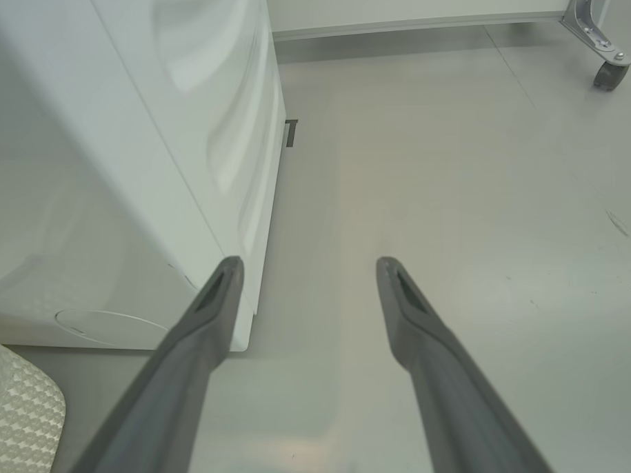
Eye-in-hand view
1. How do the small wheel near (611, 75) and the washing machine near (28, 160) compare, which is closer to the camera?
The washing machine is in front.
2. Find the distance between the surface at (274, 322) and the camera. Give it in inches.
It's about 15.2 in away.
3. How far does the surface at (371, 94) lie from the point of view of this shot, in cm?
Looks like 71.0 cm.
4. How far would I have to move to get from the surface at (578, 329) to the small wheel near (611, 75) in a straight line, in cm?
Close to 52.0 cm.
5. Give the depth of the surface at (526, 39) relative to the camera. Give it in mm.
Depth: 810 mm.
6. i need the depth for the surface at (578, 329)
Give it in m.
0.353 m from the camera.
